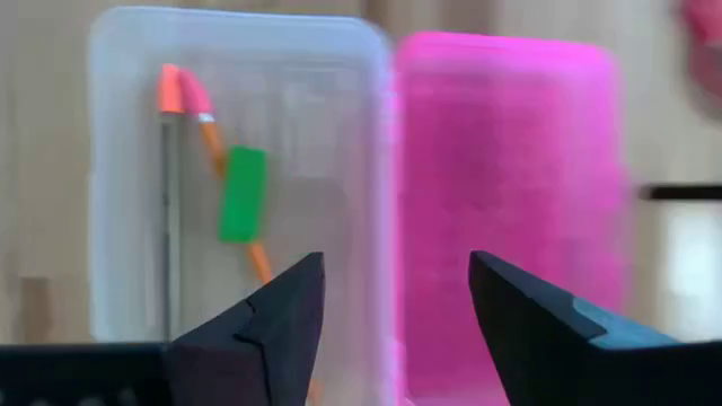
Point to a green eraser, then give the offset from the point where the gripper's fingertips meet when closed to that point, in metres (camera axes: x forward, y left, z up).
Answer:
[244, 194], offset (0.080, 0.074, 0.024)

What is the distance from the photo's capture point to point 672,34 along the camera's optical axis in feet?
0.852

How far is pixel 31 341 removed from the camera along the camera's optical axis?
184 millimetres

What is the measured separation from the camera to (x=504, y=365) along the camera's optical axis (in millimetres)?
85

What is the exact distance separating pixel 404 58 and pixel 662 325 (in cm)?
26.1

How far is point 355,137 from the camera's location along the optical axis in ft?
0.704

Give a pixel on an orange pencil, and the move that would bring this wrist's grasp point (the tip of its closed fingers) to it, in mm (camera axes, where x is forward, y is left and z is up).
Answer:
(214,147), offset (87, 92, 49)

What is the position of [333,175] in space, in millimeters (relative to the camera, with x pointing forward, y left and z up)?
(212, 19, 17)

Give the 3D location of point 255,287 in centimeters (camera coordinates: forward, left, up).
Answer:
(20.5, 6.2, -4.6)

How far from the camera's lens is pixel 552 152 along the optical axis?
0.780 ft

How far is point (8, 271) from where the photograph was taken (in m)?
0.182

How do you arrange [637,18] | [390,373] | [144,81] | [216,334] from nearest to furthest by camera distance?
[216,334]
[144,81]
[390,373]
[637,18]

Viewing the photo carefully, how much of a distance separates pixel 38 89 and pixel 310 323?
7.89 inches

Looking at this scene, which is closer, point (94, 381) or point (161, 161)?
point (94, 381)

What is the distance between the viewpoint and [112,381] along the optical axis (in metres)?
0.036

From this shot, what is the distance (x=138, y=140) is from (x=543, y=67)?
0.792 ft

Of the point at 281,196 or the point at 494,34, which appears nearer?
the point at 281,196

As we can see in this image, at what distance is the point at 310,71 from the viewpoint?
206 millimetres

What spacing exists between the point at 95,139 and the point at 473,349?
0.246 metres
